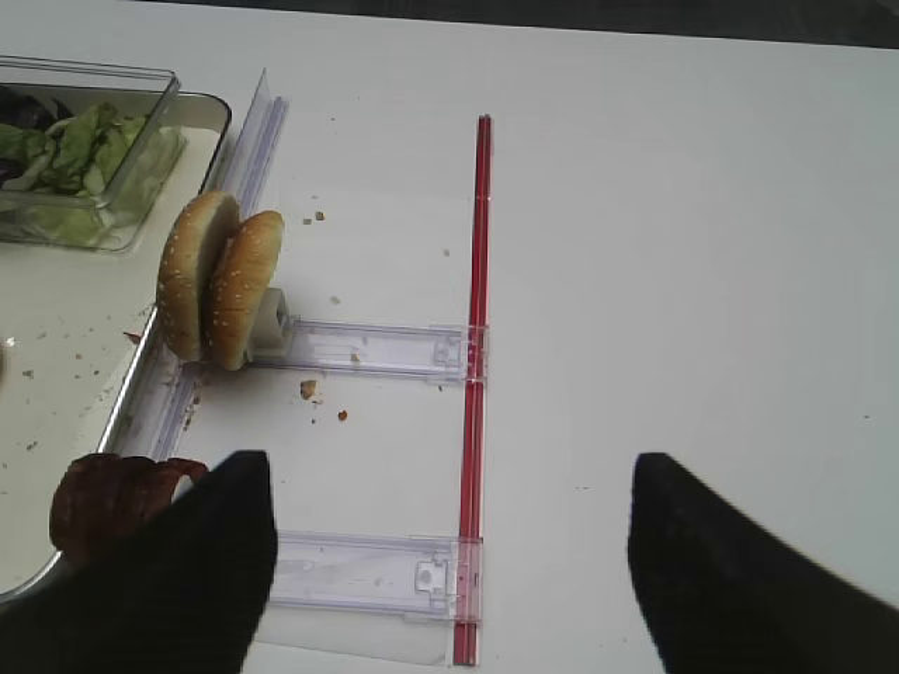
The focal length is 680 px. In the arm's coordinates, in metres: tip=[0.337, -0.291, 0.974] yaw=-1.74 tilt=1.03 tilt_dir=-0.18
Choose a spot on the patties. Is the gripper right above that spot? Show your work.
Patties: at (113, 497)
Where the gripper would land: below the image
Offset right in the image ≈ -0.134 m
Offset up in the image ≈ 0.066 m
Image right, in the arm's axes = (cos(yaw), sin(yaw)) = (cos(-1.74), sin(-1.74)) = (-0.168, -0.986)
Image up, in the arm's axes = (-sin(yaw), cos(yaw)) = (0.986, -0.168)
Move = offset right × image right + offset up × image up = -0.134 × (-0.168, -0.986) + 0.066 × (0.986, -0.168) = (0.088, 0.121) m
Goal = tip + move = (0.337, -0.291) + (0.088, 0.121) = (0.425, -0.170) m
Distance to move = √(0.088² + 0.121²) = 0.150 m
Lined up (within 0.02 m)? 0.150 ≥ 0.02, so no
